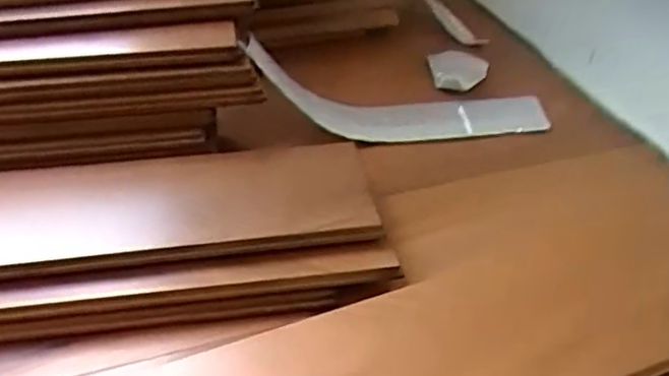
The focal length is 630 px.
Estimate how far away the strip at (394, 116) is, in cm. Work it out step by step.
Opposite edges: (249, 57), (551, 124)
Real span ≈ 36.2 cm
Span in pixels = sqrt((551 - 249)^2 + (124 - 57)^2) = 309 px
Depth = focal length * real span / span in pixels = 630 * 36.2 / 309 = 73.8 cm
